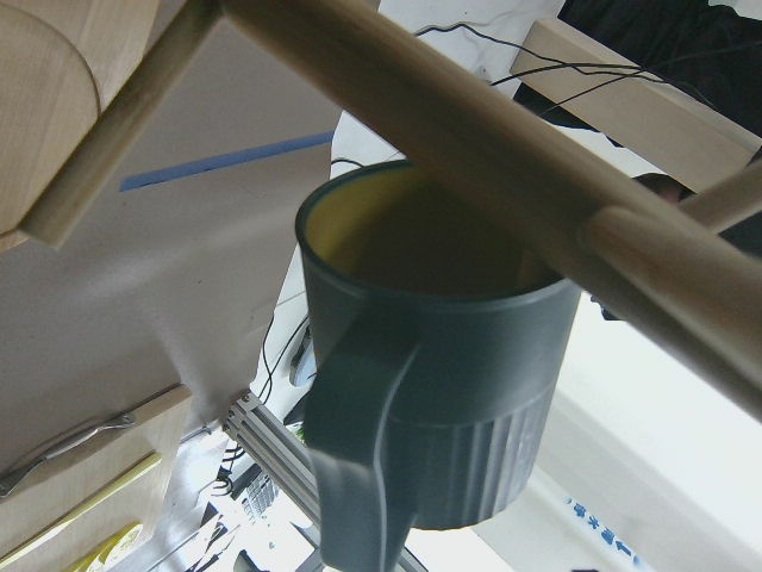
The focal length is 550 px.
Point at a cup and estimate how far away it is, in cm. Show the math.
Location: (441, 395)
Edges: (316, 369), (563, 359)
Apparent size = sqrt((563 - 316)**2 + (369 - 359)**2) = 247 px
Real size ~ 6.3 cm
Depth = focal length * real size / apparent size = 550 * 6.3 / 247 = 14.0 cm
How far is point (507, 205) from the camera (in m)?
0.122
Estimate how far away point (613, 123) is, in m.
0.886
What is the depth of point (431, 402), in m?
0.130
